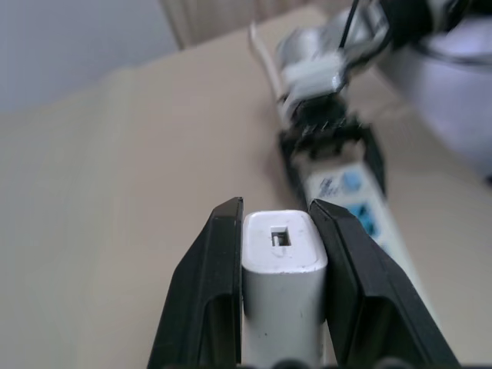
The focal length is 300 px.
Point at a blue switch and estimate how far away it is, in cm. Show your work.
Location: (350, 178)
Endpoints: (342, 183), (361, 179)
Apparent span = sqrt((361 - 342)^2 + (183 - 179)^2) = 19 px
Actual span: about 1.6 cm
Depth = focal length * actual span / apparent span = 300 * 1.6 / 19 = 25.3 cm
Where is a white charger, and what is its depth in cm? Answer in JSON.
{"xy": [284, 254], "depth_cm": 7.5}
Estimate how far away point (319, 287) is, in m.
0.072
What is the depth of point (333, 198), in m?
0.256
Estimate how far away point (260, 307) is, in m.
0.074
